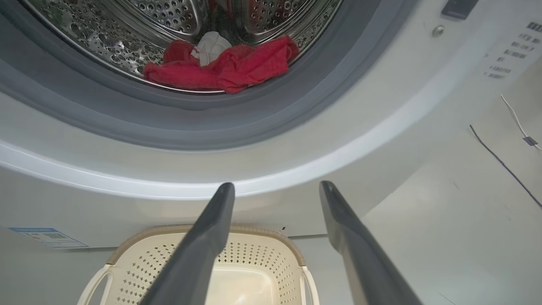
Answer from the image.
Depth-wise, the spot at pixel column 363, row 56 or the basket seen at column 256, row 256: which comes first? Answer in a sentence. In this photo, of the spot at pixel column 363, row 56 and the basket seen at column 256, row 256, the one closer to the camera is the spot at pixel column 363, row 56.
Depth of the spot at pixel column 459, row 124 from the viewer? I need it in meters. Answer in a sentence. The spot at pixel column 459, row 124 has a depth from the camera of 0.213 m.
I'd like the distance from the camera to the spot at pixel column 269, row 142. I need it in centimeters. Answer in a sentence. Along the camera's viewing axis, the spot at pixel column 269, row 142 is 23.4 cm out.
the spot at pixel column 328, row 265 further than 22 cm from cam yes
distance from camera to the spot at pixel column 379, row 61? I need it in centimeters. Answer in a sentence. The camera sees the spot at pixel column 379, row 61 at a depth of 16.7 cm.
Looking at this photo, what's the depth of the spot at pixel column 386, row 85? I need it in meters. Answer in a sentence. Seen from the camera, the spot at pixel column 386, row 85 lies at a depth of 0.187 m.
